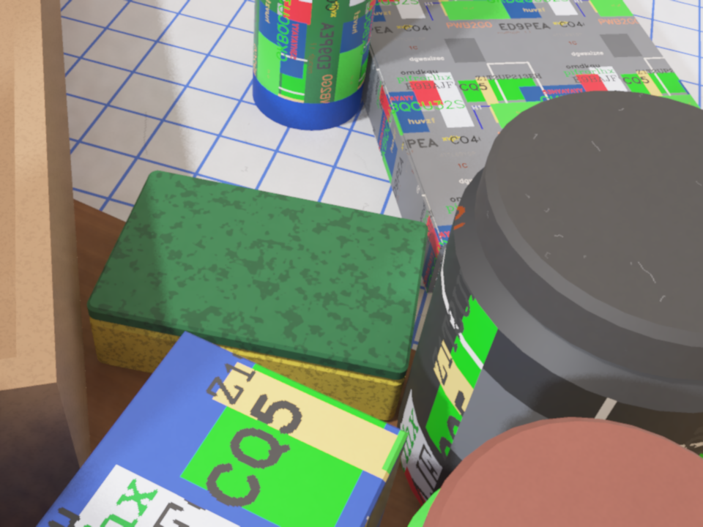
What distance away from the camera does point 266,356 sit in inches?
10.33

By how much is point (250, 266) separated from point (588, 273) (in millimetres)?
132

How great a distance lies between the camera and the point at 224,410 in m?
0.194

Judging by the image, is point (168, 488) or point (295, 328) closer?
point (168, 488)

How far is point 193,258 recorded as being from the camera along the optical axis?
0.904ft

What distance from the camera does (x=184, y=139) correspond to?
35.9 centimetres

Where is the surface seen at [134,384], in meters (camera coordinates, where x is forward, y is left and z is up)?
(0.278, 0.071, -0.040)

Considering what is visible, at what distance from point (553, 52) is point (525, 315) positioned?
232 mm

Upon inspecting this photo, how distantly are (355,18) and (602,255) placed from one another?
19.3cm

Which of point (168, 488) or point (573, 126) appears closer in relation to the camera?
point (168, 488)

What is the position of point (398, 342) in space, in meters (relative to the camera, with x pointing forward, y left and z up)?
(0.262, -0.015, -0.024)

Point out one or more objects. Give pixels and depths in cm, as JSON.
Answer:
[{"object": "sponge", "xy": [264, 287], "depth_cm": 27.1}]

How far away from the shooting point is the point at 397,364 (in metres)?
0.257

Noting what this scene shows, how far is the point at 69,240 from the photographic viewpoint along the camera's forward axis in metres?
0.284

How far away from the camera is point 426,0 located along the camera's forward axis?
39.9cm

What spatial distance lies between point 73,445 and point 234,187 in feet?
0.383

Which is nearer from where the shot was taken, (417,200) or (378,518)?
(378,518)

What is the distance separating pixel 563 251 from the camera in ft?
0.572
